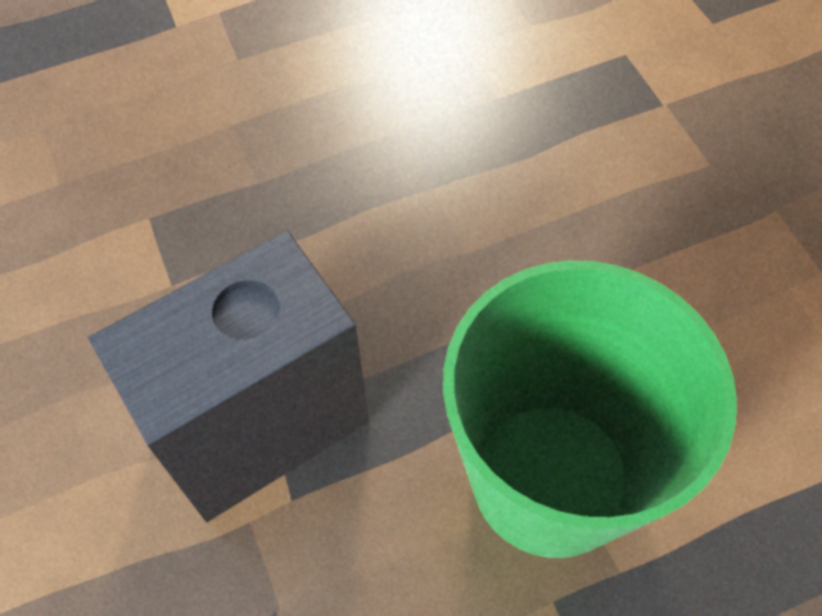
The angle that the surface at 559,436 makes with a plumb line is 90°.
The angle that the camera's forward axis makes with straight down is 29°.
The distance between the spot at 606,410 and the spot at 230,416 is 5.3 inches.
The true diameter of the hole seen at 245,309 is 0.8 inches.
